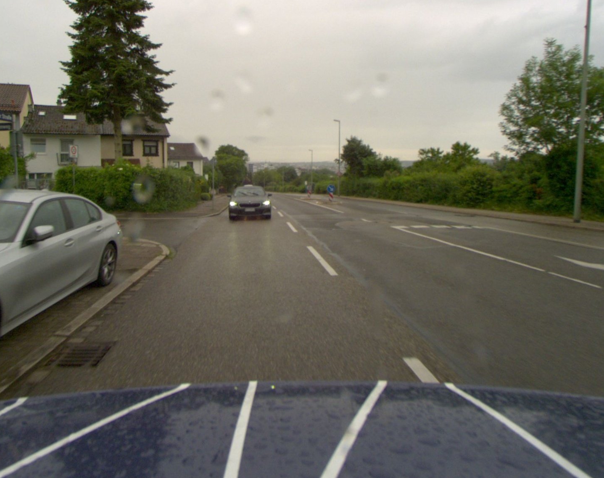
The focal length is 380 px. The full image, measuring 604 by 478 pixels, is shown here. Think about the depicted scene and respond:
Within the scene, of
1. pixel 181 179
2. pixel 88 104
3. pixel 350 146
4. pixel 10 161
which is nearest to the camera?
pixel 10 161

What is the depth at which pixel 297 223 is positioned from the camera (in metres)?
15.4

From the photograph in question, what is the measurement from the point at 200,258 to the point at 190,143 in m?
65.3

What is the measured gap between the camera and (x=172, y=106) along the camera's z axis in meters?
25.2

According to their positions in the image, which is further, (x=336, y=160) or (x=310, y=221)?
(x=336, y=160)

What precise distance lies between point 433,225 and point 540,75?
30.5 ft

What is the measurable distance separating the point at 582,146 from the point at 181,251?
1465 cm

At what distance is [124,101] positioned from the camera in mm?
22852

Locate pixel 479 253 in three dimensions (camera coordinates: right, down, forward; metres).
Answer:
(3.83, 0.26, 9.20)

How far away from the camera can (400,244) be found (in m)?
10.5

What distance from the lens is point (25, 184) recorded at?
58.3 feet

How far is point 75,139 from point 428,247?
30.4m

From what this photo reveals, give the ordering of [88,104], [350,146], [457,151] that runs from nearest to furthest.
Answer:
[88,104] < [457,151] < [350,146]

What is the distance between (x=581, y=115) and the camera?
16646 mm

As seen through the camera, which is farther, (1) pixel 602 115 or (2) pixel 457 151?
(2) pixel 457 151

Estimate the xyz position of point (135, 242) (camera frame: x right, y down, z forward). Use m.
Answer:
(-4.90, 0.13, 10.64)

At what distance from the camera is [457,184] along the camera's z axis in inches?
1012

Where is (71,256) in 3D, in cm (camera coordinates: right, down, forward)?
(-284, 22, 441)

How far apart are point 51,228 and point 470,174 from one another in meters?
24.2

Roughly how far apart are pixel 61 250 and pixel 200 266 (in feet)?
12.3

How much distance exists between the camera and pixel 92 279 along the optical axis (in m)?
5.06

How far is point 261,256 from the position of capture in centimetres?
889

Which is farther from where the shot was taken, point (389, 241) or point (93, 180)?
point (93, 180)
